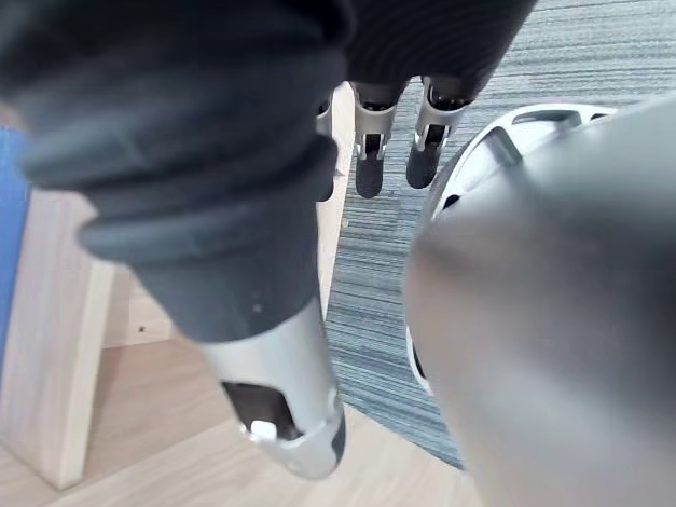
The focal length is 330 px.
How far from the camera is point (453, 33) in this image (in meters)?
0.067

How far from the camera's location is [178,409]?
1.439ft

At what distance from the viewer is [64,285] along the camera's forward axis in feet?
0.943

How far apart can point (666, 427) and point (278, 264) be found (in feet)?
0.445

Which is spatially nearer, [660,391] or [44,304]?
[660,391]

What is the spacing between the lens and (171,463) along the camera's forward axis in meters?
0.329

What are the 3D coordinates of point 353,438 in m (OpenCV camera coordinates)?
(0.023, 0.286, 0.497)

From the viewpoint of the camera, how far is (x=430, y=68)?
77 mm

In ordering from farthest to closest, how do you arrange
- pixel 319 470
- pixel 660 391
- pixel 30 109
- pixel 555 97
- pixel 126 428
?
1. pixel 555 97
2. pixel 126 428
3. pixel 660 391
4. pixel 319 470
5. pixel 30 109

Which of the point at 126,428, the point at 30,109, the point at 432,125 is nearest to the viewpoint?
the point at 30,109

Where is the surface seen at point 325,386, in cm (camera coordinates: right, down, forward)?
(-0.3, 3.1, 7.4)

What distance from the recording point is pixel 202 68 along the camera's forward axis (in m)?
0.043

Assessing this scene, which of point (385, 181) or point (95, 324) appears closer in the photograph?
point (95, 324)

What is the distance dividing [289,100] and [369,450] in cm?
53.8

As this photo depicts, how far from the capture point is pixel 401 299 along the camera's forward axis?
636 mm

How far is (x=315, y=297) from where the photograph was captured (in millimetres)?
71

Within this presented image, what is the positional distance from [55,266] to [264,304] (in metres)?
0.342

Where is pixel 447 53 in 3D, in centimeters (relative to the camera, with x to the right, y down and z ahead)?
(2.3, -4.3, 7.3)

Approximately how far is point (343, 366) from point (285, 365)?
2.083 ft

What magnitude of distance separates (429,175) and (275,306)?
167 mm

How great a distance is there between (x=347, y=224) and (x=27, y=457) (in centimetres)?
57.3

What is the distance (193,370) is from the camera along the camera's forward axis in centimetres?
58.5

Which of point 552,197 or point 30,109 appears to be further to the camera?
point 552,197
